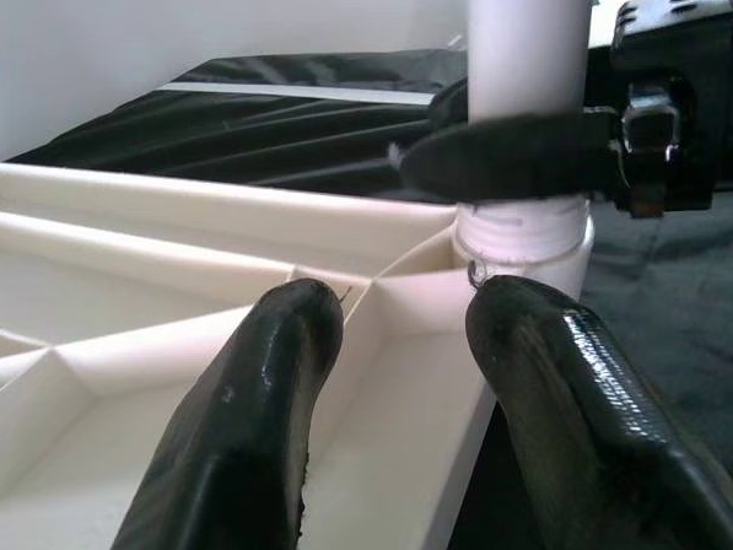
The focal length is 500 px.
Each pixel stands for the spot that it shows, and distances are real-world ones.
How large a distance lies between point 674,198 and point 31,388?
24.4 cm

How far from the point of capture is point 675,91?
0.14 m

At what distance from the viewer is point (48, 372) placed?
203mm

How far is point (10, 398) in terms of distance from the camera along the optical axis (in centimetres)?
19.2

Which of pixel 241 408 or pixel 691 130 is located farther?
pixel 691 130

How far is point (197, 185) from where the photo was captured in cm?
28.6

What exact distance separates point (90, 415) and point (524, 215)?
0.20 meters

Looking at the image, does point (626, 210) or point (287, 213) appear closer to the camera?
point (626, 210)

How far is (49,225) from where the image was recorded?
30.1cm

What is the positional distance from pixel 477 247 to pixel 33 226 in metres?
0.28

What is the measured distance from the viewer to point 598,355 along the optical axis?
66mm

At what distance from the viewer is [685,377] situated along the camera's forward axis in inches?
7.31

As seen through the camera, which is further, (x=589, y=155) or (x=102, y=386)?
(x=102, y=386)

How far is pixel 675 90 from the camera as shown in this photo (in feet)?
0.44

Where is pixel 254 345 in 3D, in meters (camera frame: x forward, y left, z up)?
(0.067, 0.015, -0.010)

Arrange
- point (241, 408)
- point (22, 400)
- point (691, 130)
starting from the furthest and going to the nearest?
1. point (22, 400)
2. point (691, 130)
3. point (241, 408)

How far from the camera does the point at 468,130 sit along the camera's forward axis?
6.02 inches

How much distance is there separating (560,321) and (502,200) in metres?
0.10

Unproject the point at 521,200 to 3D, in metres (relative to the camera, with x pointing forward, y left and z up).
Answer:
(0.159, -0.050, 0.024)

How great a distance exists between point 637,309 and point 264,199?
7.40 inches

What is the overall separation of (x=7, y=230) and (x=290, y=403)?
34.3cm

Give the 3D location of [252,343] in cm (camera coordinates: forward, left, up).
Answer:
(6.8, 1.6, -0.9)

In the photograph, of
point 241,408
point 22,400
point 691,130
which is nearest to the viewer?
point 241,408
